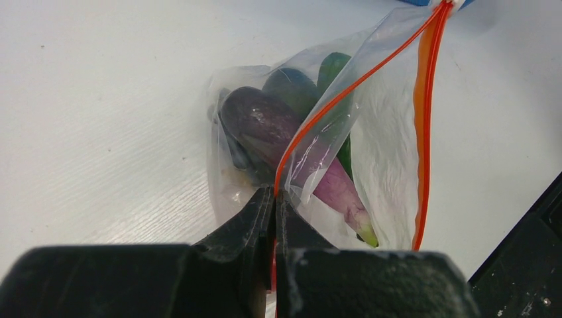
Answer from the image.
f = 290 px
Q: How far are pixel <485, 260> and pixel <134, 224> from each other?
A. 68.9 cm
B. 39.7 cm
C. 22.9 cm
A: B
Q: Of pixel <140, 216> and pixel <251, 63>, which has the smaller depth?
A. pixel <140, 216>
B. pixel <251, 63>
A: A
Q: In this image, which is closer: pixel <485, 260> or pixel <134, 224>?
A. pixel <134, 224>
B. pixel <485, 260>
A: A
